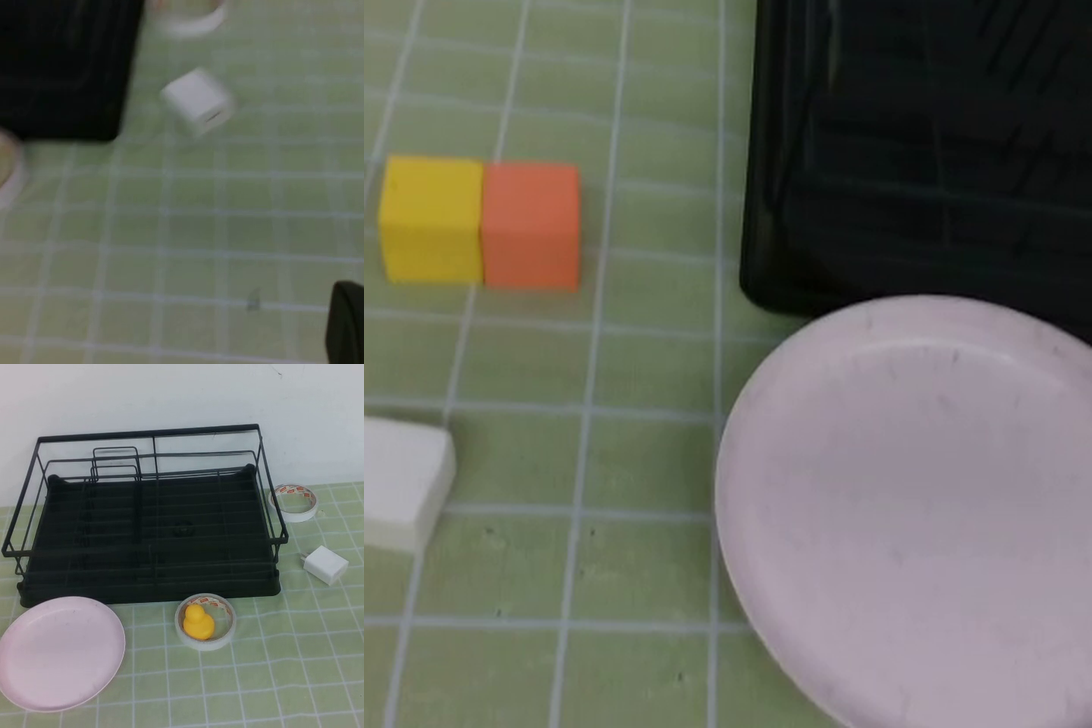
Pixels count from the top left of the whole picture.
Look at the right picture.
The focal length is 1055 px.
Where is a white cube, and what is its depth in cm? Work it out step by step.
Position in the image: (382, 484)
Endpoints: (371, 547), (396, 421)
Apparent span = √((396 − 371)² + (547 − 421)²) = 128 px
Physical span ≈ 4.2 cm
Distance from the camera = focal length × physical span / apparent span = 1055 × 4.2 / 128 = 34.6 cm
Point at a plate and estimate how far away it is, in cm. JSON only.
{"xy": [943, 500], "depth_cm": 40.7}
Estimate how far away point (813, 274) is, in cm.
43.6
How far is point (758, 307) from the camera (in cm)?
45.1
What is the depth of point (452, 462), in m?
0.37
